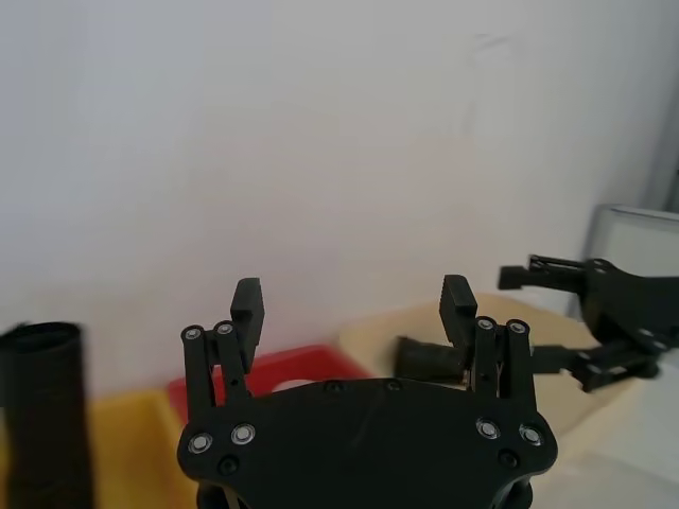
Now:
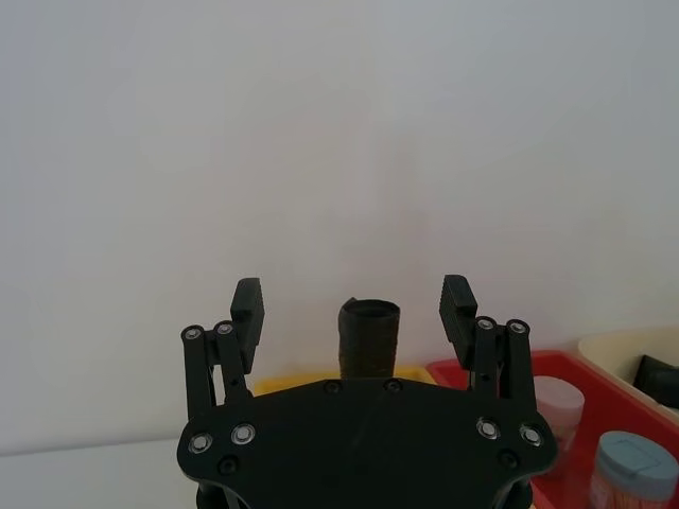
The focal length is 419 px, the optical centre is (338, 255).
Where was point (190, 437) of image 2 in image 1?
on the gripper
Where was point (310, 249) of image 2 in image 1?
out of view
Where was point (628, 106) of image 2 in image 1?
[376, 97]
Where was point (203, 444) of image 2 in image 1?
on the gripper
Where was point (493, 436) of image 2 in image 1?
on the gripper
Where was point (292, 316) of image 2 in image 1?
out of view
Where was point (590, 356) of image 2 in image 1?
[352, 345]
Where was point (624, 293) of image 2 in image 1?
[381, 280]
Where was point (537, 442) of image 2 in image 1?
on the gripper
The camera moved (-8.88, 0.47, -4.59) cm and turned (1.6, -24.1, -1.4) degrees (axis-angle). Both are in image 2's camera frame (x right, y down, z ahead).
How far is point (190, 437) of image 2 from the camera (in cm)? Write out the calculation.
Same point in image 1: it moves with the camera, so can't triangulate
Depth ≈ 10.8 cm
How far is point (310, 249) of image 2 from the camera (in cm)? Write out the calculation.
Same point in image 1: out of view, so can't triangulate
Depth ≈ 42.8 cm
